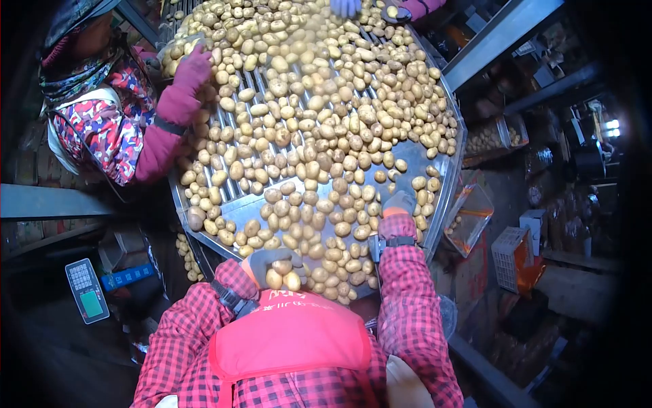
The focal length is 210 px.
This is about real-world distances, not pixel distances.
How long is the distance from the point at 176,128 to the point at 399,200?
0.58 meters

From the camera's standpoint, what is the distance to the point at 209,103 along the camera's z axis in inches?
22.54

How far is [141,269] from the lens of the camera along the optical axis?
0.74m

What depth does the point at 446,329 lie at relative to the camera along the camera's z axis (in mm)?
999

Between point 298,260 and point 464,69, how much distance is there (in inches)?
32.12

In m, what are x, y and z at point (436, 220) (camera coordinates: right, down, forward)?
(0.394, 0.059, 0.593)

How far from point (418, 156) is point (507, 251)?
4.638 ft

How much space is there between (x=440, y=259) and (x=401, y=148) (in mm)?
1101

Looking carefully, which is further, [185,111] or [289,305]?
[185,111]

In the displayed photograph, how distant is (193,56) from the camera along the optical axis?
346mm

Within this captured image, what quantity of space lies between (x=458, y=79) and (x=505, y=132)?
578 mm

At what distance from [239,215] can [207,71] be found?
1.362ft

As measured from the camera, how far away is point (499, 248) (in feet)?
3.90

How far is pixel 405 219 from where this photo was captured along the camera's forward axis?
46.6cm

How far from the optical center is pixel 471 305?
1245 millimetres

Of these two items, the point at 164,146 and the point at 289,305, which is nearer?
the point at 289,305

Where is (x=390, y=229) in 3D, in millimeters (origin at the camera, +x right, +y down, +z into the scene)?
(182, 66, 477)

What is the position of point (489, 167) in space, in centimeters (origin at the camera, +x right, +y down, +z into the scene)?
(146.1, -29.1, 127.2)

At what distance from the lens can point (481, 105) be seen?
1349mm

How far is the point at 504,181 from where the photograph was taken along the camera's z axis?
1.25 metres
